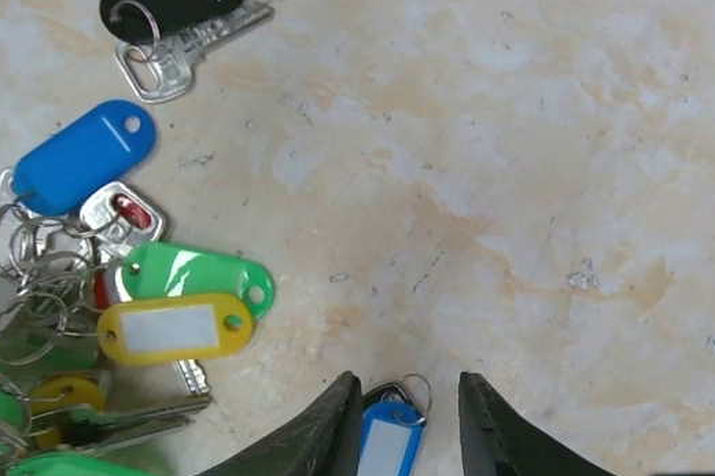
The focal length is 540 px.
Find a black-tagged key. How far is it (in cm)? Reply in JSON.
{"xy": [181, 2], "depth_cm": 17.3}
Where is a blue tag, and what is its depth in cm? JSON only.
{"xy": [111, 139], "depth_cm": 17.6}
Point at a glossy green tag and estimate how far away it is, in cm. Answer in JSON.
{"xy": [159, 269], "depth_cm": 17.7}
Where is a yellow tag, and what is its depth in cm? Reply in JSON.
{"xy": [209, 325], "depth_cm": 18.1}
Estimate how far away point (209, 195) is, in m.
0.182
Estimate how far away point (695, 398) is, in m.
0.202
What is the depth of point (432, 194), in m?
0.189
